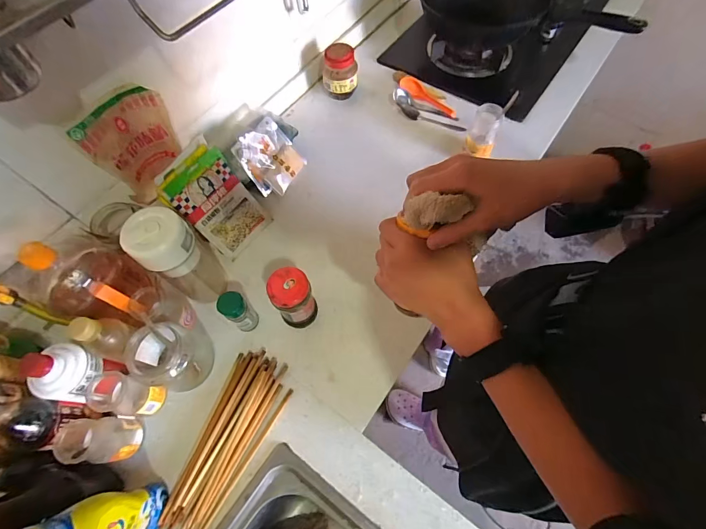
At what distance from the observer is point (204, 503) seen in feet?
1.75

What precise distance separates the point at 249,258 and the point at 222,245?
6.0cm

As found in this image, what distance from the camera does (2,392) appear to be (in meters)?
0.48

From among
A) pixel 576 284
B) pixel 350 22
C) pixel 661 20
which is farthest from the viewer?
pixel 661 20

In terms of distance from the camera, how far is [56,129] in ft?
1.75

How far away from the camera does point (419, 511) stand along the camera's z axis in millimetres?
528

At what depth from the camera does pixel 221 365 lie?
0.62m

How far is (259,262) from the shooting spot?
704 millimetres

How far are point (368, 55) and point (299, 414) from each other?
3.040 feet

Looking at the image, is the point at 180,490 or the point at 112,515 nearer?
the point at 112,515

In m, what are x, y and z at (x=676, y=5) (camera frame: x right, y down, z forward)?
(1.034, -0.829, 1.119)

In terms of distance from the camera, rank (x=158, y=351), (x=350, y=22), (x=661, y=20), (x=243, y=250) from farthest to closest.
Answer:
(x=661, y=20), (x=350, y=22), (x=243, y=250), (x=158, y=351)

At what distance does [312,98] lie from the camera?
919 mm

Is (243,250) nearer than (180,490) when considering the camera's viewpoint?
No

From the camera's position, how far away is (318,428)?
1.882ft

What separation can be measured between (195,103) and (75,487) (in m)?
0.67

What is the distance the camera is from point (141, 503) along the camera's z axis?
0.47 m

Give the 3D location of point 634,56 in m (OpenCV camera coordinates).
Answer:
(1.010, -0.747, 1.255)

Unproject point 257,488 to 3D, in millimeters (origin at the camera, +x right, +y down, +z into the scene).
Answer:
(-148, 347, 543)

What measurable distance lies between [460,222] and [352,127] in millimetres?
640

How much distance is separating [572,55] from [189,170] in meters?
0.99

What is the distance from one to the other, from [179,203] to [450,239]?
51.6cm

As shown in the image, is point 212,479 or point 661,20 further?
point 661,20
